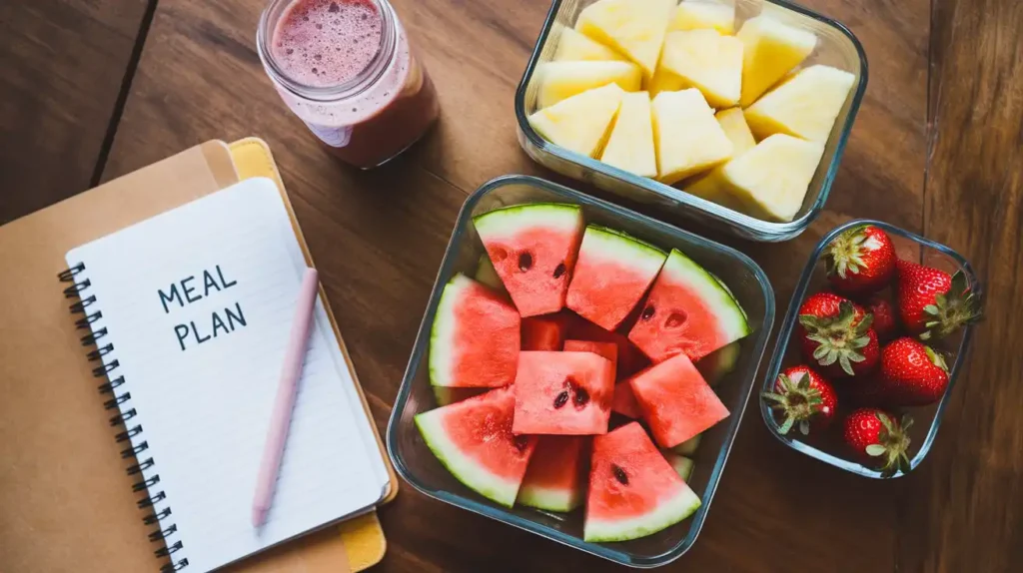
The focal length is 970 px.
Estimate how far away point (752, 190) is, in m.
0.50
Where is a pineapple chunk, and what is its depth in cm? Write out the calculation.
Position in the image: (802, 104)
Endpoints: (750, 128), (855, 80)
Apparent span = √((855 − 750)² + (128 − 80)²) = 115 px
Physical span ≈ 6.1 cm
Depth = focal length × physical span ÷ apparent span = 970 × 6.1 ÷ 115 = 51.5 cm
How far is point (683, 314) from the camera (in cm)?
50.0
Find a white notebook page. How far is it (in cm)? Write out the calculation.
Position in the image: (227, 371)
Endpoints: (169, 213), (286, 537)
Apparent span = √((286 − 169)² + (537 − 213)²) = 344 px
Physical span ≈ 20.0 cm
Depth = focal length × physical span ÷ apparent span = 970 × 20.0 ÷ 344 = 56.4 cm
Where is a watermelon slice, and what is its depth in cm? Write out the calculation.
Position in the image: (480, 443)
Endpoints: (444, 406), (519, 483)
Apparent span = √((519 − 444)² + (483 − 406)²) = 107 px
Physical span ≈ 5.6 cm
Depth = focal length × physical span ÷ apparent span = 970 × 5.6 ÷ 107 = 50.8 cm
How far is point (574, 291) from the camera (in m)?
0.50
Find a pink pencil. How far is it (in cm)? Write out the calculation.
Position in the image: (286, 397)
Endpoints: (257, 526), (312, 269)
Apparent span = √((312 − 257)² + (526 − 269)²) = 263 px
Physical span ≈ 14.9 cm
Depth = focal length × physical span ÷ apparent span = 970 × 14.9 ÷ 263 = 55.0 cm
